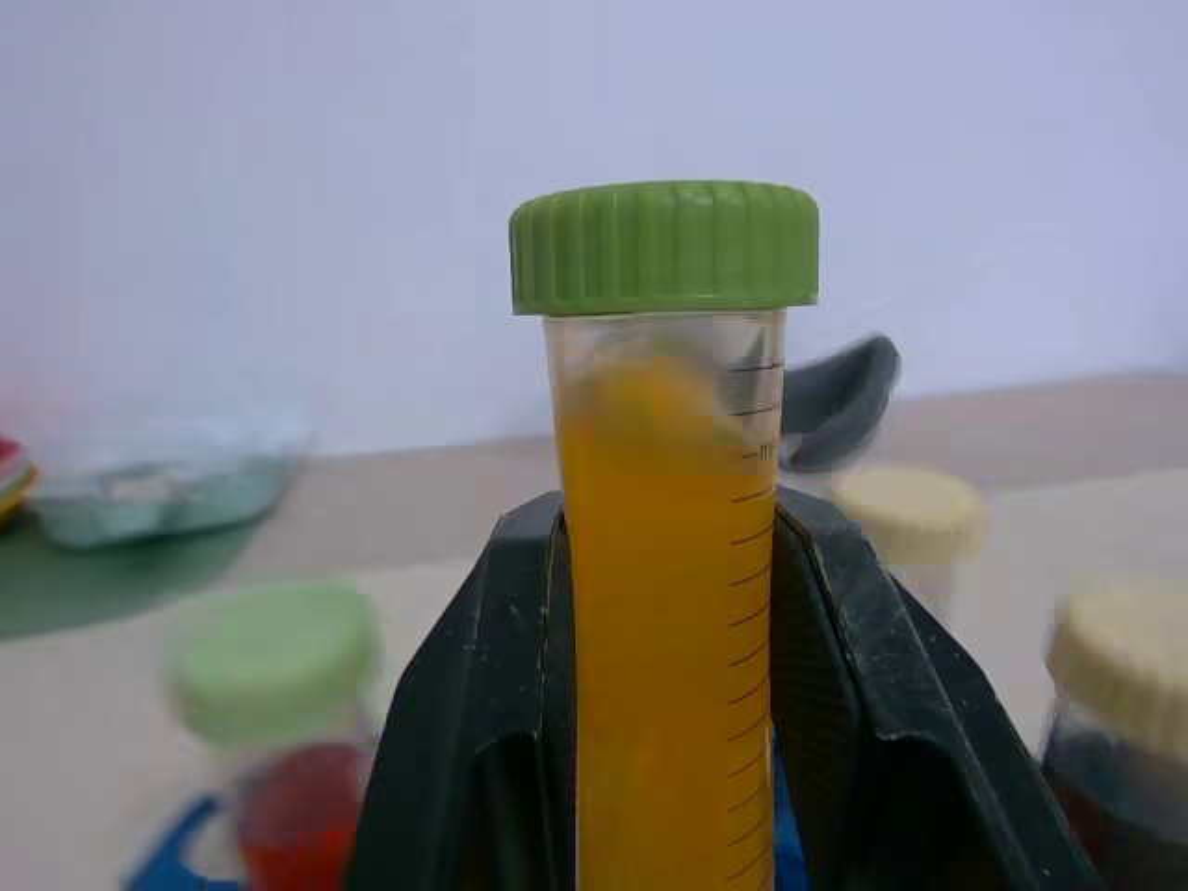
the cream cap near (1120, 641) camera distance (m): 0.131
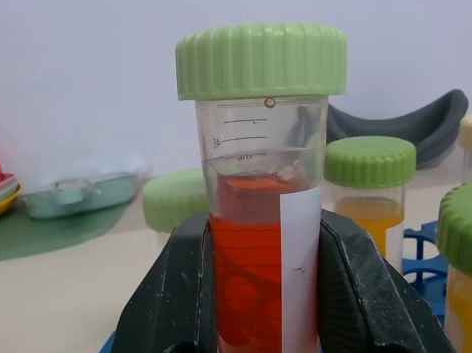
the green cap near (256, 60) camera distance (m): 0.068
